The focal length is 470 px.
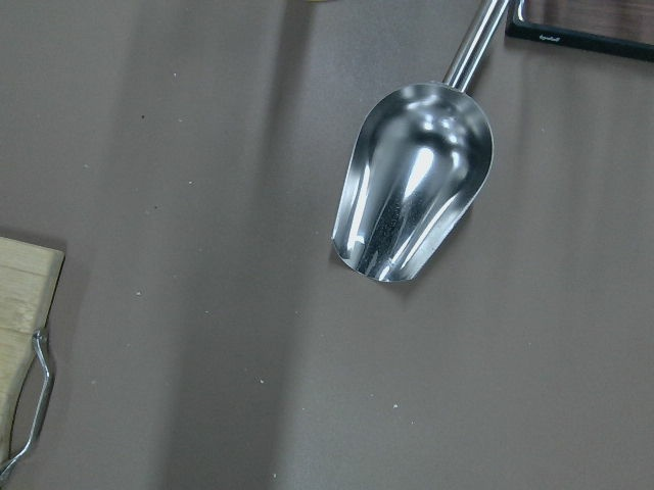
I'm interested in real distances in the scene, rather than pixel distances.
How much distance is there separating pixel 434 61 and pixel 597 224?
18.3 cm

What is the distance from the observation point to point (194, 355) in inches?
14.34

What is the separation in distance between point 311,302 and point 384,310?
0.057 m

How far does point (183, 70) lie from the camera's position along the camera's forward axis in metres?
0.389

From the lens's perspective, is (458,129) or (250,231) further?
(250,231)

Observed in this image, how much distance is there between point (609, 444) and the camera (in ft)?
1.157

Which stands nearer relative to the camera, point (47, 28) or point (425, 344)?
point (425, 344)

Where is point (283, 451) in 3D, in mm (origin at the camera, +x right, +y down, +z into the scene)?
(-34, 157, 356)

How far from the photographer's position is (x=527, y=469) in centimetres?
35.2

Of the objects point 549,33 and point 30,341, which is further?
point 549,33

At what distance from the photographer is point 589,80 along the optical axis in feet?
1.256

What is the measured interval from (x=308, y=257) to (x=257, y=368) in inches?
3.68

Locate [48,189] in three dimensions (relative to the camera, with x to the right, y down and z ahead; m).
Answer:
(-0.225, -0.044, 0.380)

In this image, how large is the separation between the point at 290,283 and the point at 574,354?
22.4 centimetres

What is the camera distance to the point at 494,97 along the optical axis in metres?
0.383

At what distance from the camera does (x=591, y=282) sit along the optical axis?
0.366 meters

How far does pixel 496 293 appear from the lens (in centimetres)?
36.6

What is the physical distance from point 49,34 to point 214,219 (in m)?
0.213

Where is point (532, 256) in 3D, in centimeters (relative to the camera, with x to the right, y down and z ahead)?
(16.0, 1.0, 36.9)

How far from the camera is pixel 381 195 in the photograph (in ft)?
1.153

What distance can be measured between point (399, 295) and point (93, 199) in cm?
25.5
